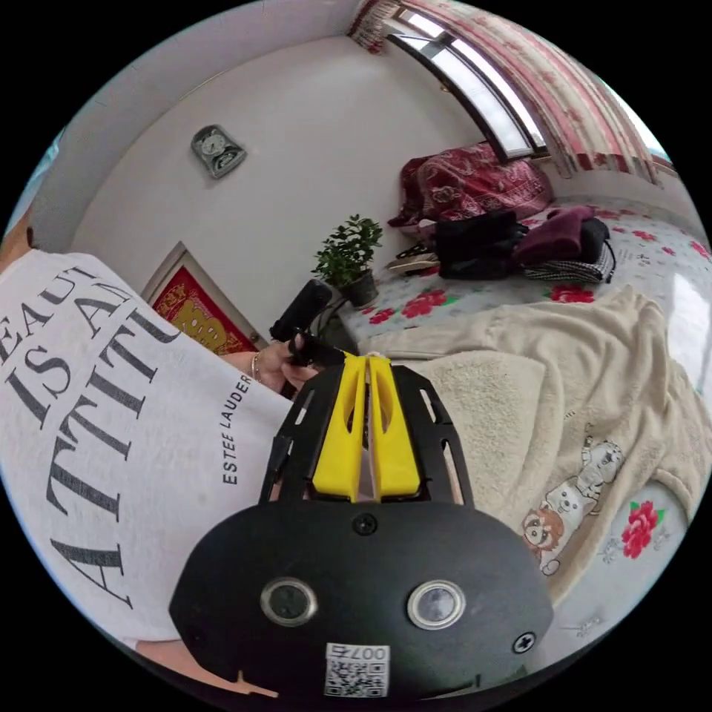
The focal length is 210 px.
For point [245, 259] and point [297, 455], how much farther from the camera is the first? Answer in mm. A rough figure will do.
1110 mm.
Say the depth of point [277, 259]. Answer in mm. A rough figure will do.
1230 mm.
Can you tell how far point [354, 264] is from the camera? Answer in mm. A rough figure will do.
951 mm.
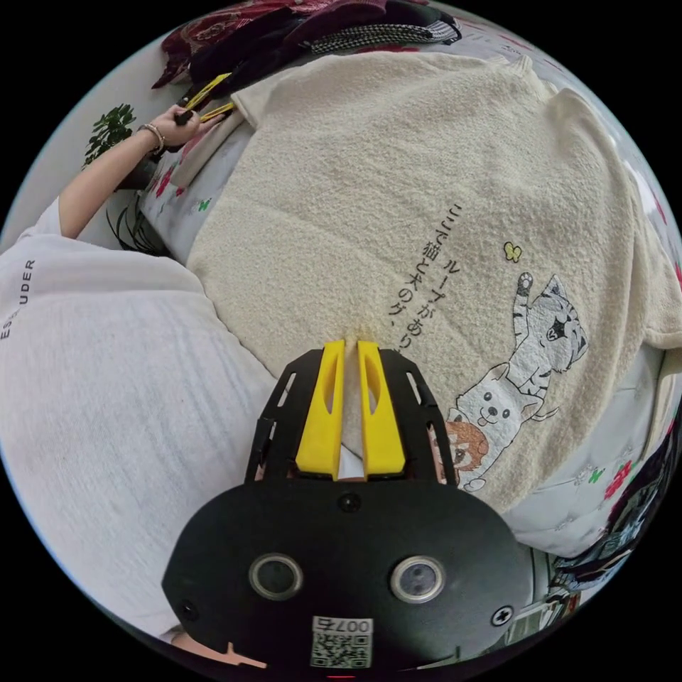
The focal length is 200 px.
For point [428, 371] and point [333, 512], how much farther from the camera is the first? Answer in mm. A rough figure will do.
101 mm.
Say the depth of point [356, 329]. Answer in mm. A rough figure will do.
160 mm.
Can you tell how far point [407, 402] is from the camera? Answer in mm. A rough figure will do.
79 mm.
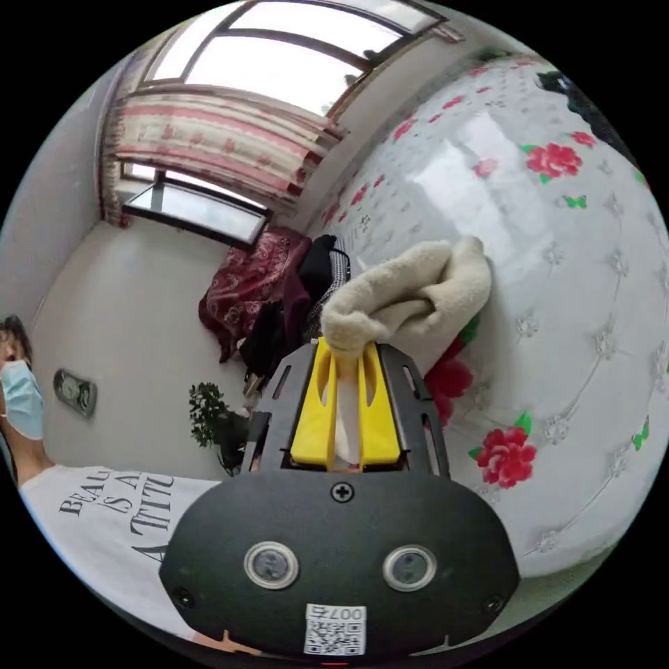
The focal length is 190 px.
For point [165, 367] and point [202, 415], how much farther from the camera is the first? Answer in mm. A rough figure will do.
238 mm.
Say the depth of point [198, 198]. Answer in mm. A rough figure will do.
1364 mm.
Can you tell how far point [166, 335] is from the camera? Answer in mm. A rough figure will do.
1251 mm.
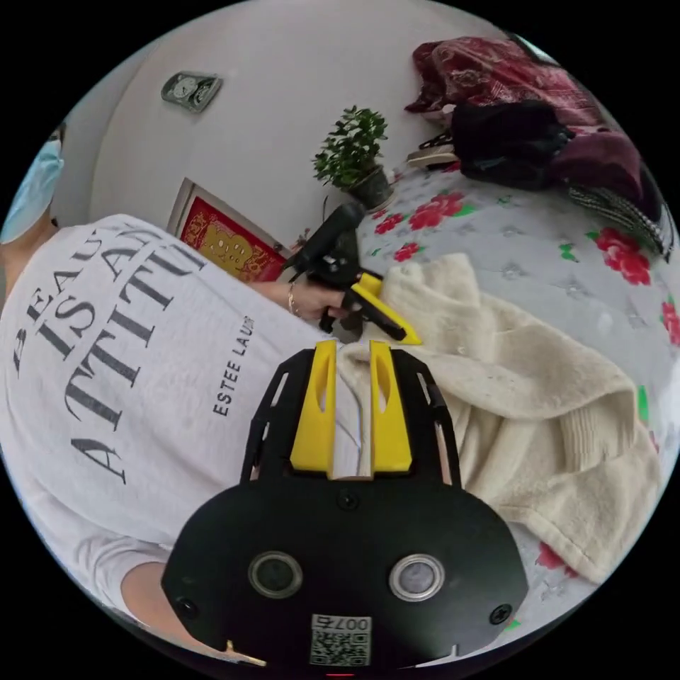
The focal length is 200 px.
For point [491, 210] and point [399, 365], how much farther from the camera is the first? Answer in mm. A rough figure will do.
249 mm.
Say the depth of point [281, 193]. Answer in mm. A rough figure will do.
996 mm.
Can you tell how far point [287, 416] is from the camera? Answer in mm. A rough figure will do.
75 mm.
